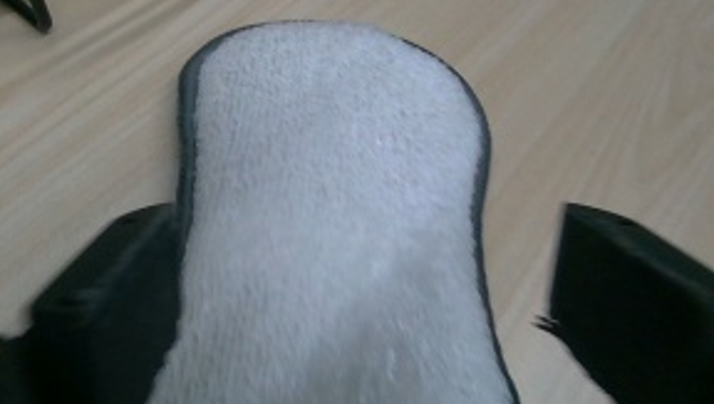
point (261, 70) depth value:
17.4 centimeters
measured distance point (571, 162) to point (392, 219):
8.4 centimeters
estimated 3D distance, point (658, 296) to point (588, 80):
17.1 centimeters
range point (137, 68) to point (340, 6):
8.2 centimeters
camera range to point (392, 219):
15.6 centimeters
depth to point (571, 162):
20.2 centimeters
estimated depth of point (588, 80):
22.5 centimeters
